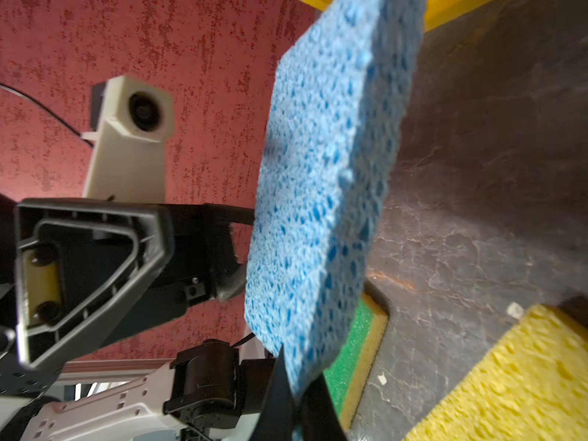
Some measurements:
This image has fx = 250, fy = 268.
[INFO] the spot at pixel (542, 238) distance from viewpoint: 4.7 in
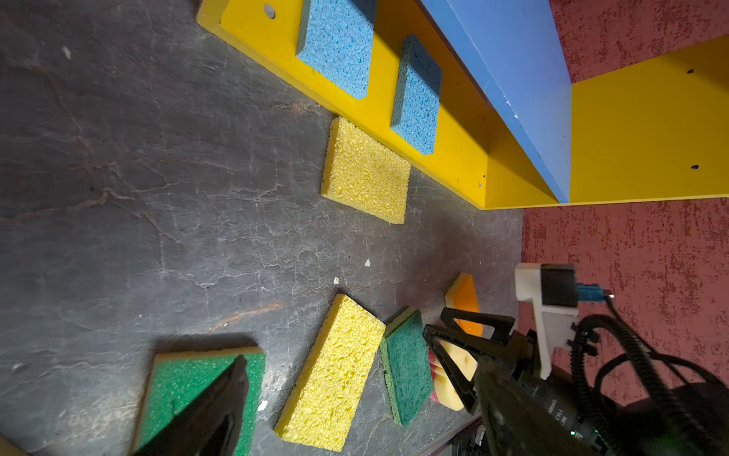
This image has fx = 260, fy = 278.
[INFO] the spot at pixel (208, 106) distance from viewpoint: 7.4 in
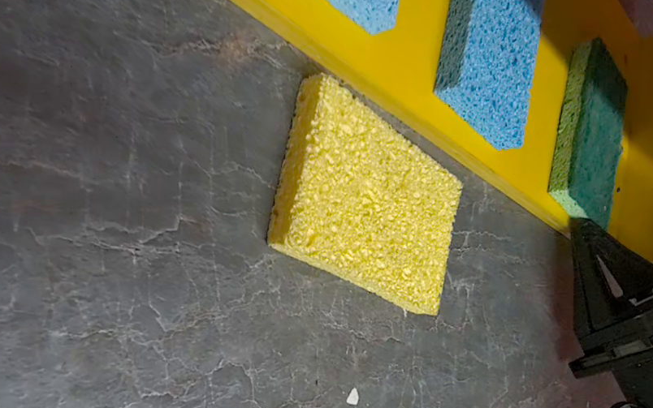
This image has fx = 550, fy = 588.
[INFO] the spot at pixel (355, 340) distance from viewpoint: 11.2 in
